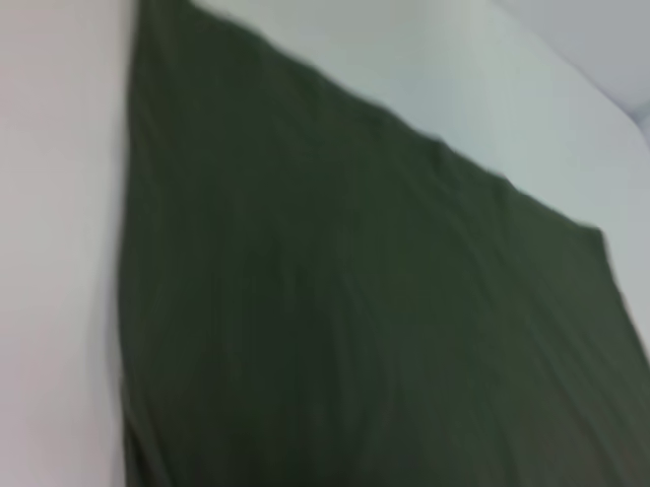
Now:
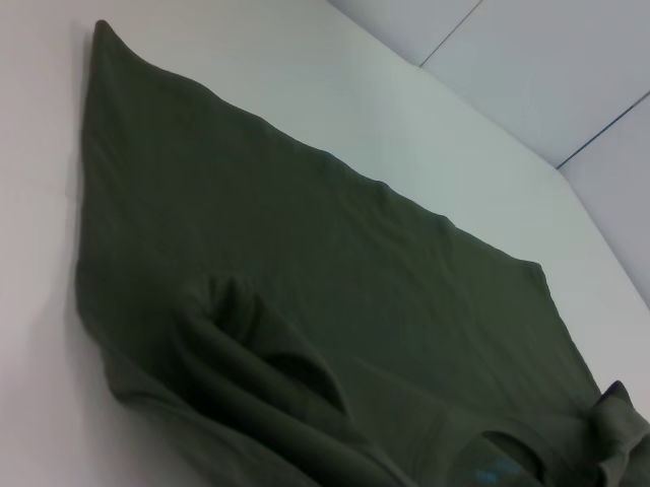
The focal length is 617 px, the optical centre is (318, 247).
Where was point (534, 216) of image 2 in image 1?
[603, 176]
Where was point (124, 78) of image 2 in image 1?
[174, 28]
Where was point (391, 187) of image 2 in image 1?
[447, 143]
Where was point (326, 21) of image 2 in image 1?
out of view
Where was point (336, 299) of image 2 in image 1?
[380, 271]
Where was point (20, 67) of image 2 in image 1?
[67, 17]
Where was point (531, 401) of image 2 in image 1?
[578, 381]
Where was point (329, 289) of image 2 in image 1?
[374, 260]
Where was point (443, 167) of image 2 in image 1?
[508, 122]
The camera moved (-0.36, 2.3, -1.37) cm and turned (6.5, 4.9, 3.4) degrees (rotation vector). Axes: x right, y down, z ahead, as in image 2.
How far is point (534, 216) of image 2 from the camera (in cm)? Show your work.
Same point in image 1: (603, 176)
Lens distortion: small
Without the rotation = (603, 176) rotated by (-6.5, -4.9, -3.4) degrees = (537, 233)
Disparity in y = 233 − 216 = 17 px
Pixels from centre = 233 − 247 = -14 px
Depth = (focal length × move down − pixels from centre × move ahead) / disparity = (617 × 2.3 − (-14) × (-1.37)) / 17 = (1419.1 − 19.18) / 17 = 1399.92 / 17 = 82.3 cm
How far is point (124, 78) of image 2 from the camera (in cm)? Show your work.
Same point in image 1: (174, 28)
Lens distortion: small
Without the rotation = (174, 28) rotated by (-6.5, -4.9, -3.4) degrees = (112, 110)
Disparity in y = 110 − 78 = 32 px
Pixels from centre = 110 − 247 = -137 px
Depth = (focal length × move down − pixels from centre × move ahead) / disparity = (617 × 2.3 − (-137) × (-1.37)) / 32 = (1419.1 − 187.69) / 32 = 1231.41 / 32 = 38.5 cm
